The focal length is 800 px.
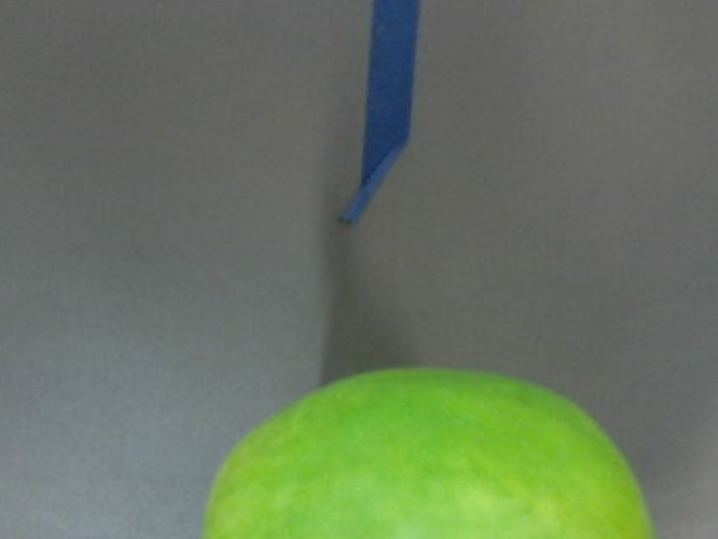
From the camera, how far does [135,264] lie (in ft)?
0.611

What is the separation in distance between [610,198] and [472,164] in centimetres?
3.1

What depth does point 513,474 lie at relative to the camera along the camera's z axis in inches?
5.08

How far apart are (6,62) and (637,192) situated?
0.143 metres

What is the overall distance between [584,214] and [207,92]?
8.8 cm

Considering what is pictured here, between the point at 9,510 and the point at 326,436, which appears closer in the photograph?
the point at 326,436

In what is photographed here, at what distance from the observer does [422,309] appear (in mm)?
184

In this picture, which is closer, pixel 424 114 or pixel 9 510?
pixel 424 114

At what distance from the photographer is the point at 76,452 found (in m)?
0.196

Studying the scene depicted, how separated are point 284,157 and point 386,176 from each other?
0.076 ft

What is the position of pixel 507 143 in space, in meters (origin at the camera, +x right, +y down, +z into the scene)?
(0.032, -0.027, 0.176)

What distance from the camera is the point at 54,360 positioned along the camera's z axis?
192mm

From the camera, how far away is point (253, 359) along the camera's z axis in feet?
0.618

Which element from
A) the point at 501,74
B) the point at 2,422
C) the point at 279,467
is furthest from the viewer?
the point at 2,422

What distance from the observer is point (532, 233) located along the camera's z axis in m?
0.179

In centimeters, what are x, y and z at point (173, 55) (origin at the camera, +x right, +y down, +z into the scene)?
(-4.1, -4.7, 17.7)

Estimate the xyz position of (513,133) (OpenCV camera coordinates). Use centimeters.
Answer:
(3.4, -3.0, 17.6)

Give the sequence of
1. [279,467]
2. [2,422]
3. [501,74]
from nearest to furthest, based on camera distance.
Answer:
1. [279,467]
2. [501,74]
3. [2,422]

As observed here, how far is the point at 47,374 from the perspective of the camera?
193mm

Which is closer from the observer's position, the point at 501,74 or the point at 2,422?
the point at 501,74

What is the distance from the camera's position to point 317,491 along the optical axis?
12.9 centimetres

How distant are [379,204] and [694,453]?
9.3 centimetres

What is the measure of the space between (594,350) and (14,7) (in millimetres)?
151
